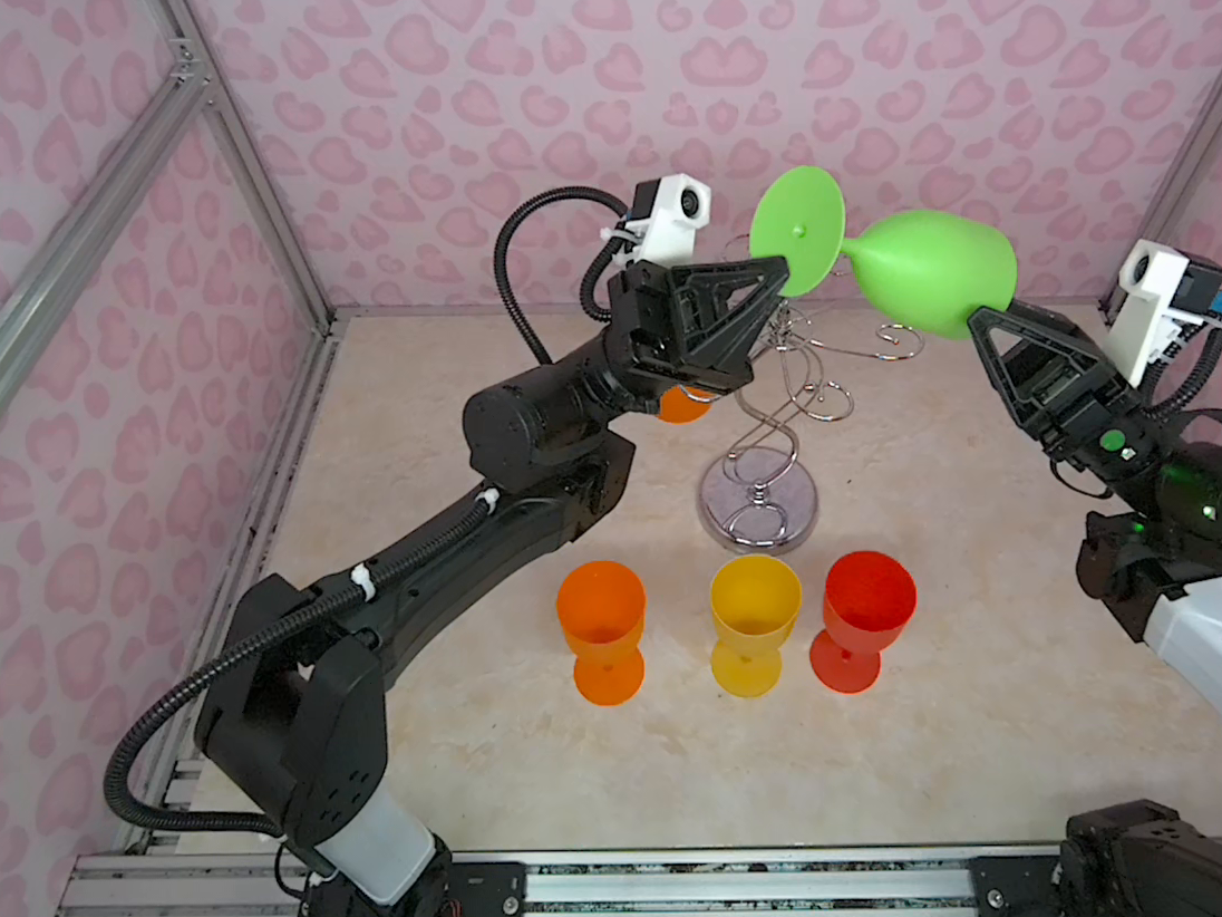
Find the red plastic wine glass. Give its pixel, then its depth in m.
(870, 596), 0.791 m
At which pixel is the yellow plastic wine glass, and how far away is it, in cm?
(755, 606), 83.0 cm
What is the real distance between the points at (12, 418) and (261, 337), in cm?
41.6
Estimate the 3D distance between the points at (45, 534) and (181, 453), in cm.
21.7
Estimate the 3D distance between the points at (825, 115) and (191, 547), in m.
0.918
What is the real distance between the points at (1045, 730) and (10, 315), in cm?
102.2
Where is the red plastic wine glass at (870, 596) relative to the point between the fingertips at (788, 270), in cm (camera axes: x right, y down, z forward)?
11.8, 27.0, 30.3
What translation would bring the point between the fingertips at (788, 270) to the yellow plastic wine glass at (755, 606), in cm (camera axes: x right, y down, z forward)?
1.3, 29.0, 34.1
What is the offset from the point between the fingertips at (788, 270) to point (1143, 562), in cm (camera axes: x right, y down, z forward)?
24.6, 18.6, 6.8
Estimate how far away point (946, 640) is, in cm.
91.0
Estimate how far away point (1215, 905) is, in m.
0.547
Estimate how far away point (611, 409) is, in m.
0.566
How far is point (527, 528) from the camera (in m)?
0.551
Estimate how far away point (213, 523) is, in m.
1.014
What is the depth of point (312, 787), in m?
0.433
